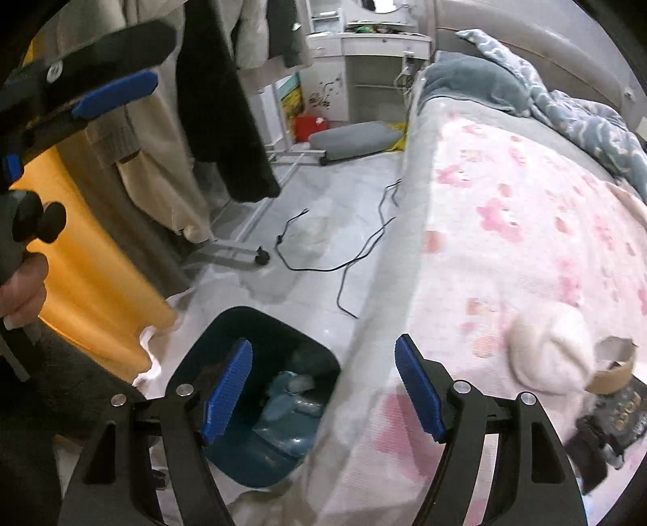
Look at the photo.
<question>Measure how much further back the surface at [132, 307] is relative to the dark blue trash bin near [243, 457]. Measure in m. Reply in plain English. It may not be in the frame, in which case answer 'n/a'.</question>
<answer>Close to 0.238m.</answer>
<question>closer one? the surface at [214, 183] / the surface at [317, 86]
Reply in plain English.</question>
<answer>The nearer one is the surface at [214, 183].</answer>
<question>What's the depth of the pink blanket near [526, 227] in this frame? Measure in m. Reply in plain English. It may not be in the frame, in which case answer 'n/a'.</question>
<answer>0.188m, roughly.</answer>
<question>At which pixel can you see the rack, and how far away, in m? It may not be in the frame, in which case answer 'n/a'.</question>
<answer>[234, 250], 0.847m</answer>
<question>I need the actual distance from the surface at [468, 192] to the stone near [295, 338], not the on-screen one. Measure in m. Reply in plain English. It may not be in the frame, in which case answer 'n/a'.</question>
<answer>n/a</answer>
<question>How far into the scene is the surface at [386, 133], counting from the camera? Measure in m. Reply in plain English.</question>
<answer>I'd estimate 1.151m.</answer>
